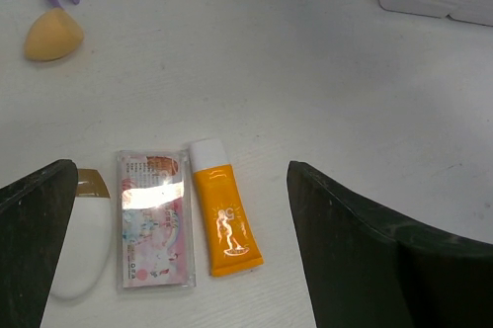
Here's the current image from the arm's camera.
**To push the tube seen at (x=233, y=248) closer to the beige egg sponge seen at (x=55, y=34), which way in the camera image should the gripper shove it, right or left? Answer in JSON.**
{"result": "left"}

**Suppose the beige egg sponge moved straight down the image without any sideways drift. Would it end up in the left half of the frame? Answer in JSON.**
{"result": "yes"}

**Someone named the side of the tube that the pink packet seen at (x=154, y=189) is on and got it wrong. Which side did they name, right or left? Answer in JSON.**
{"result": "right"}

**If you cropped rows off the top of the photo one at a time, which of the pink packet seen at (x=154, y=189) or the tube would disappear first? Answer in JSON.**
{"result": "the pink packet"}

**If y grows downward from the top of the photo, does the pink packet seen at (x=154, y=189) have a smaller y than the beige egg sponge? Answer in JSON.**
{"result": "no"}

**If you cropped rows off the top of the photo one at a time, which of the beige egg sponge or the tube would disappear first? Answer in JSON.**
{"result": "the beige egg sponge"}

